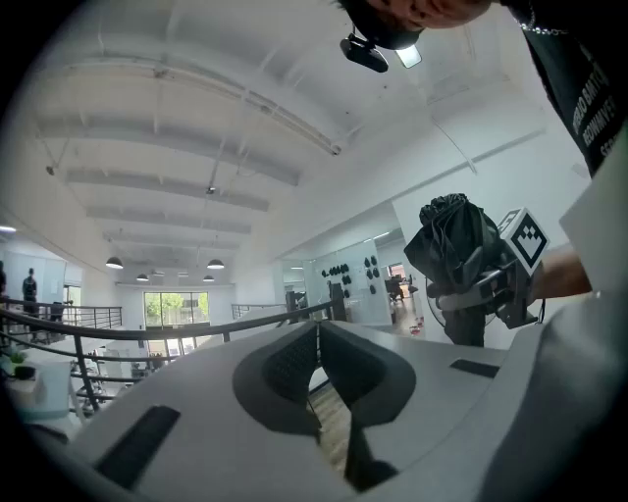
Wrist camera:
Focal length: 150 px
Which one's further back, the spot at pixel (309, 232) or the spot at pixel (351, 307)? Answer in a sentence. Of the pair the spot at pixel (309, 232) and the spot at pixel (351, 307), the one farther out is the spot at pixel (351, 307).
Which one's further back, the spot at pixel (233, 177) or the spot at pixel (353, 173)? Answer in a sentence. Of the pair the spot at pixel (233, 177) and the spot at pixel (353, 173), the one farther out is the spot at pixel (233, 177).
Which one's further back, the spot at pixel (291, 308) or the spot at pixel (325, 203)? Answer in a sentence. Of the pair the spot at pixel (291, 308) and the spot at pixel (325, 203), the one farther out is the spot at pixel (291, 308).
